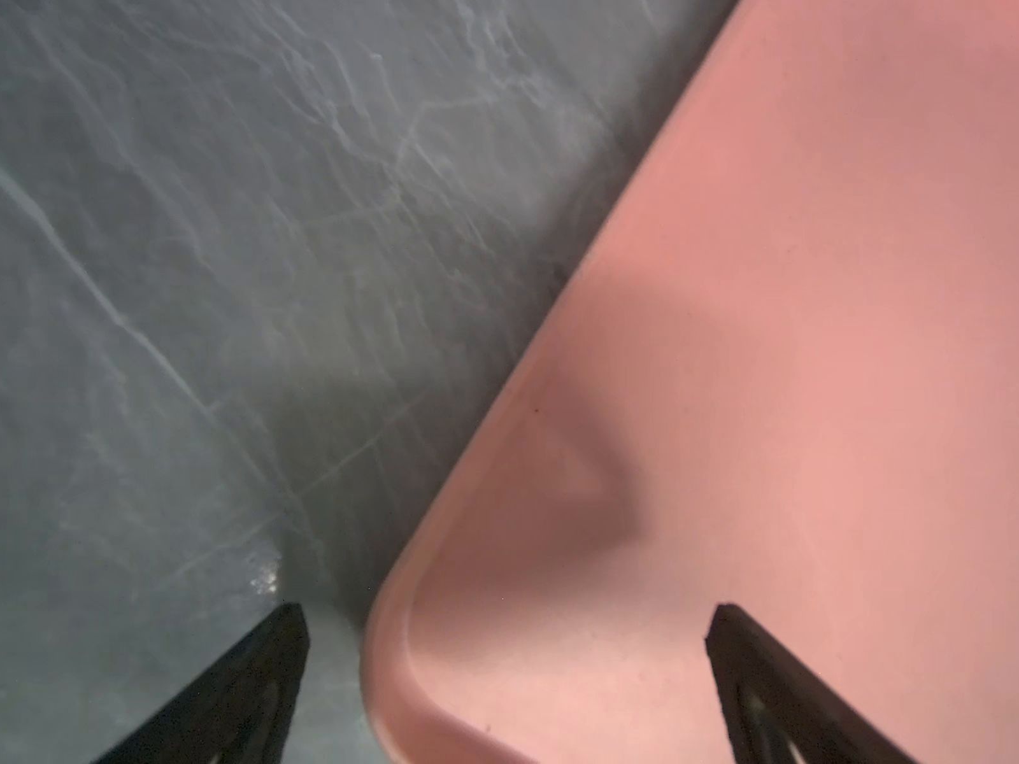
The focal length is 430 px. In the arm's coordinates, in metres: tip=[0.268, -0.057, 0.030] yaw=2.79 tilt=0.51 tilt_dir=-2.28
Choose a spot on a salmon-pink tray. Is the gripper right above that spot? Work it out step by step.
Salmon-pink tray: at (819, 417)
Spot straight below the gripper: (505, 591)
Gap right in the picture ≈ 0.091 m
Gap up in the picture ≈ 0.041 m
Picture right, in the arm's axes = (cos(yaw), sin(yaw)) = (cos(2.79), sin(2.79)) = (-0.939, 0.344)
Picture up, in the arm's axes = (-sin(yaw), cos(yaw)) = (-0.344, -0.939)
Move = gap right × picture right + gap up × picture up = 0.091 × (-0.939, 0.344) + 0.041 × (-0.344, -0.939) = (-0.100, -0.007) m
Goal = tip + move = (0.268, -0.057) + (-0.100, -0.007) = (0.168, -0.064) m
Length of the move = √((-0.100)² + (-0.007)²) = 0.100 m
Lined up (within 0.02 m)? 0.100 ≥ 0.02, so no
